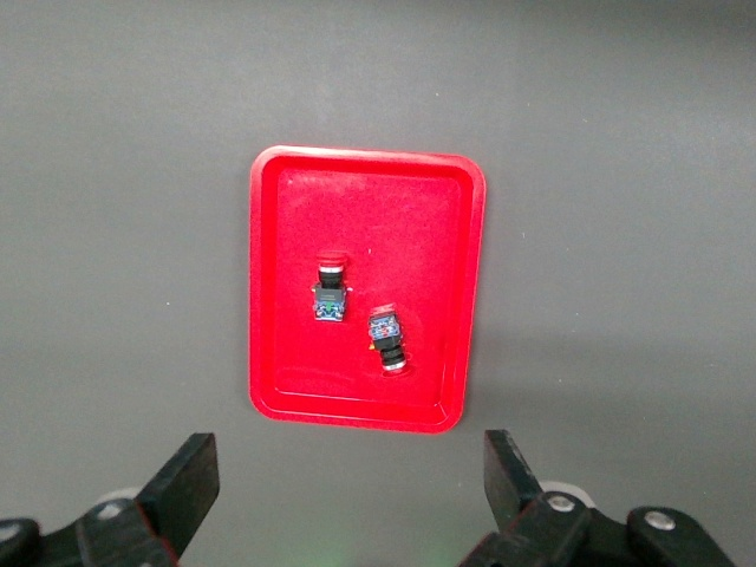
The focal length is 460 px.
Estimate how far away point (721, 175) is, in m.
0.510
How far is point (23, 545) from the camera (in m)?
0.095
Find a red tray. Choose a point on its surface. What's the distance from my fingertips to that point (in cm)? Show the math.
Where the fingertips would meet: pixel (352, 461), depth ≈ 16.4 cm
Red tray: pixel (399, 213), depth ≈ 54.2 cm
Ahead = object depth - fingertip depth = 54.2 - 16.4 = 37.8 cm
Right of the fingertips ≈ 3.2 cm
Down from the fingertips ≈ -15.1 cm
Total distance = √(ahead² + right² + down²) = √(37.8² + 3.2² + (-15.1)²) = 40.8 cm
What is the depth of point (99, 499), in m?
0.650
